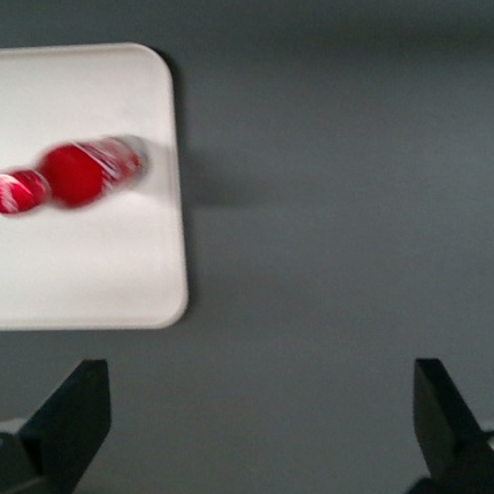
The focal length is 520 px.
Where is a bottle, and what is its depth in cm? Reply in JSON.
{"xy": [74, 173], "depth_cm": 34.3}
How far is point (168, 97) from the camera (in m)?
0.470
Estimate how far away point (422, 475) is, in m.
0.517
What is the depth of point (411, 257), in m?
0.489
